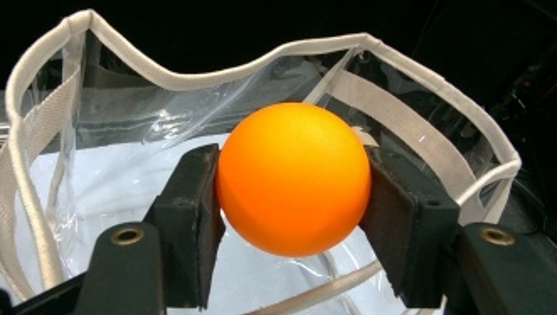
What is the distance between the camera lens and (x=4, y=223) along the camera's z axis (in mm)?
143

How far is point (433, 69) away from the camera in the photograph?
1.408m

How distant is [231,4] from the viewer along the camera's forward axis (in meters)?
1.066

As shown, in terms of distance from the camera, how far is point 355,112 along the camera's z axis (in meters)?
0.332

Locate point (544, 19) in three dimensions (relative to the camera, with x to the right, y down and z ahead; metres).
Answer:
(0.640, -0.333, 0.905)

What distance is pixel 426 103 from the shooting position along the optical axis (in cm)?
29.6

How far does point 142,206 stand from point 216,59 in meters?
0.914

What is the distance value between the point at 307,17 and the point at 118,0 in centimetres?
59.0

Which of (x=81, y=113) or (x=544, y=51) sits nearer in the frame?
(x=81, y=113)

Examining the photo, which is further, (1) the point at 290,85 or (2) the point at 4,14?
(2) the point at 4,14

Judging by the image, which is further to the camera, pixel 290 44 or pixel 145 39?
pixel 145 39

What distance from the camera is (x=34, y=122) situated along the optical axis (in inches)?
6.95

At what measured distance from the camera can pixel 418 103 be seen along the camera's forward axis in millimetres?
299

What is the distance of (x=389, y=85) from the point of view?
0.303 m

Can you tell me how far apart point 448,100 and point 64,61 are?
263mm

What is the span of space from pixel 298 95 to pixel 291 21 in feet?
3.197

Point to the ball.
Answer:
(291, 179)

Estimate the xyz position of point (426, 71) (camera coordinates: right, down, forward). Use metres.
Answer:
(0.113, -0.066, 0.285)
